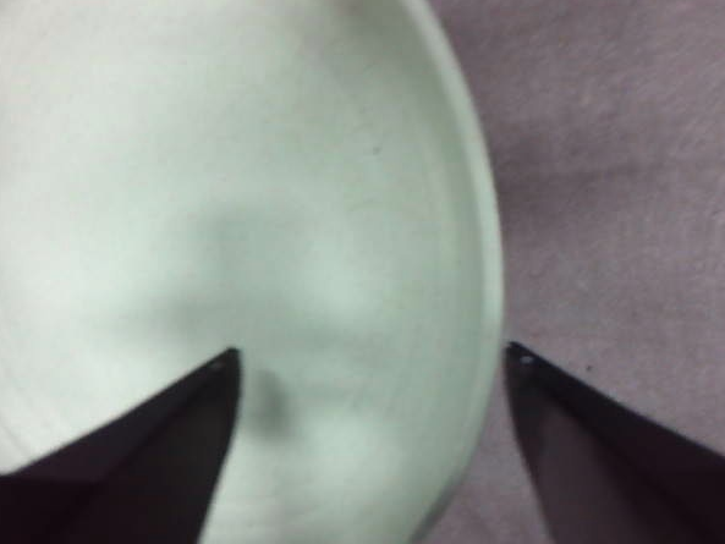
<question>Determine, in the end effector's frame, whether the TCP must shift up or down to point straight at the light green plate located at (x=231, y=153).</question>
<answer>In the gripper's own frame, pointing straight at the light green plate located at (x=231, y=153) requires the gripper to move up.</answer>
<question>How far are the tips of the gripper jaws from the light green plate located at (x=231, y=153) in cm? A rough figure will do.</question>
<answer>From the fingertips, the distance to the light green plate comes to 7 cm.</answer>
